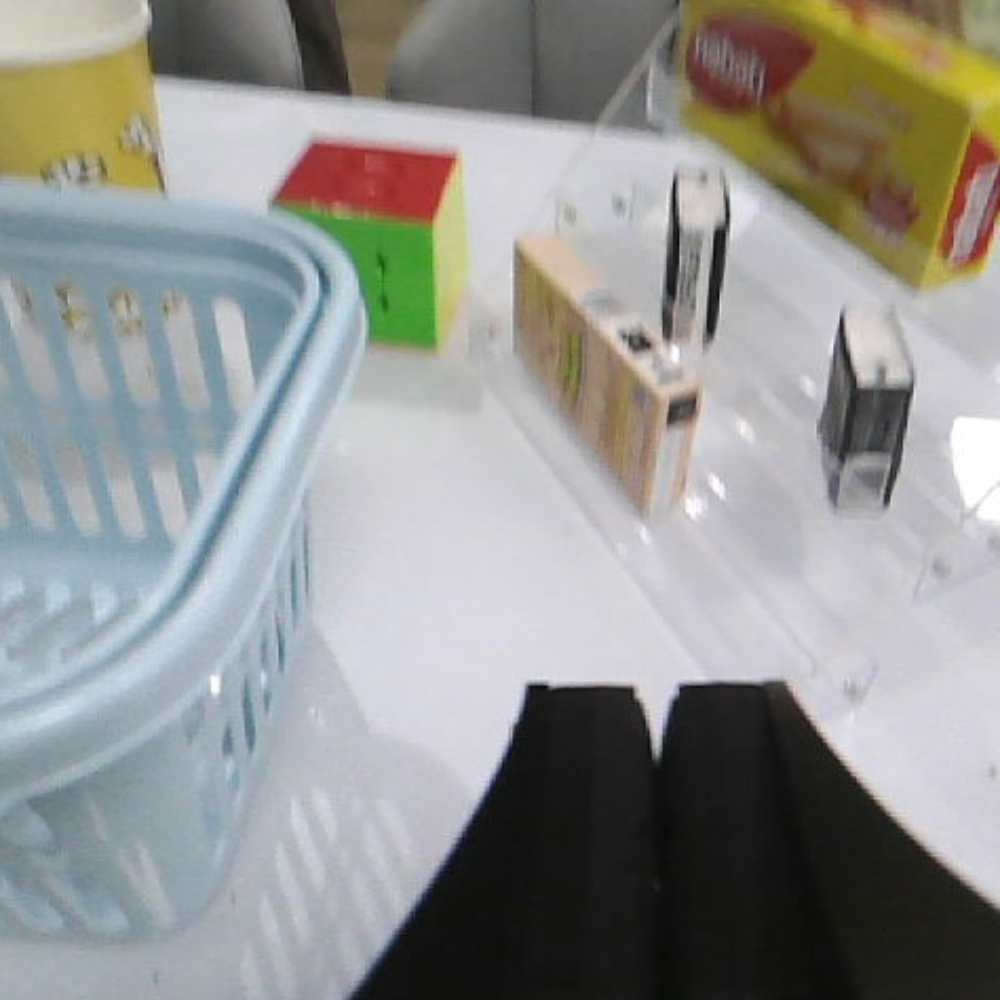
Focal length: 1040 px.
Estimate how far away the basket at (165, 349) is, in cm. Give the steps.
Real size ≈ 24.3 cm
Edge pixels: (167, 201), (167, 927)
Size in pixels = 927 - 201 = 726 px
Distance = focal length · real size / size in pixels = 1040 · 24.3 / 726 = 34.8 cm
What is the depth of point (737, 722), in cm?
10.6
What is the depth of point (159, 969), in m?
0.35
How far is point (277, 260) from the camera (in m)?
0.36
